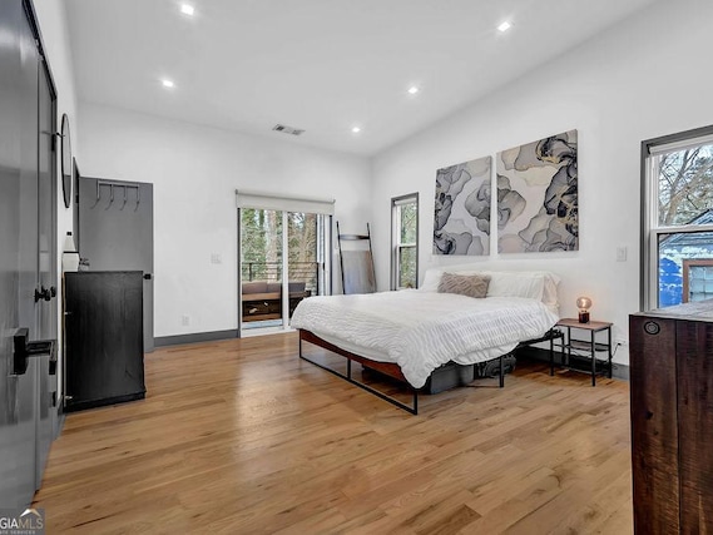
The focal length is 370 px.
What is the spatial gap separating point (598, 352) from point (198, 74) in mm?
4968

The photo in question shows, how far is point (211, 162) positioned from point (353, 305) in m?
3.29

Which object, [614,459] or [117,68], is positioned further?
[117,68]

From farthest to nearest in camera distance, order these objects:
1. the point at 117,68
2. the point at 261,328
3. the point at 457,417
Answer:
the point at 261,328, the point at 117,68, the point at 457,417

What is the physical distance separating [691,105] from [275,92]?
4029mm

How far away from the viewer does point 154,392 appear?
3214 millimetres

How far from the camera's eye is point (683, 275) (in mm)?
3100

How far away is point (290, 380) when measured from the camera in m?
3.50

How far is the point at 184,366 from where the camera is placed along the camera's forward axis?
4.02 meters

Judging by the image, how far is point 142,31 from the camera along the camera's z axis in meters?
3.30

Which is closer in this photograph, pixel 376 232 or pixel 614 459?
pixel 614 459

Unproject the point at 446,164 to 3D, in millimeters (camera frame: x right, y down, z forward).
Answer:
(1284, -1455, 5249)

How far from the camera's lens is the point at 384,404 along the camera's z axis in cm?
288

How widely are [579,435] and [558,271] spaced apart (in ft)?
6.69

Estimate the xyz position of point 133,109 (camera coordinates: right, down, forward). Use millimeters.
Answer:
(-2814, -1996, 4791)

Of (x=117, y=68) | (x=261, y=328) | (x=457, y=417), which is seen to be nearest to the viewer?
(x=457, y=417)

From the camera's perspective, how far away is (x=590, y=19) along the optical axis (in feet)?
10.9

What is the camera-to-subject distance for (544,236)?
4.01 m

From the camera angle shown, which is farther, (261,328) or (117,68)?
(261,328)

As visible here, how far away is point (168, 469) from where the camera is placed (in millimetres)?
2024

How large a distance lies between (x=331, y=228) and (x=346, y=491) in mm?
4926

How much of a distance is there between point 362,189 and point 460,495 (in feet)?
18.5

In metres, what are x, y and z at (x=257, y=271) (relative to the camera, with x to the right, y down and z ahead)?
(-1.51, 0.06, 5.76)
